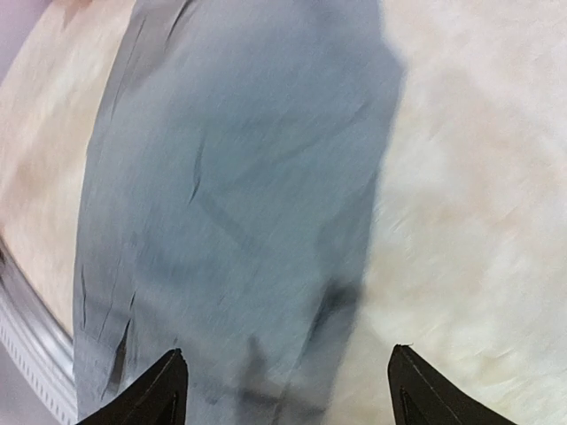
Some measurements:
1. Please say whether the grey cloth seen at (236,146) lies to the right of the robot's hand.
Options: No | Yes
No
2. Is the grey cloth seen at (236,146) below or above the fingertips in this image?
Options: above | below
above
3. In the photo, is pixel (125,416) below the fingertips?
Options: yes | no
yes
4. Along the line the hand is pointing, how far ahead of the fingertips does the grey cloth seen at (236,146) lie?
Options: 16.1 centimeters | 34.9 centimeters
16.1 centimeters
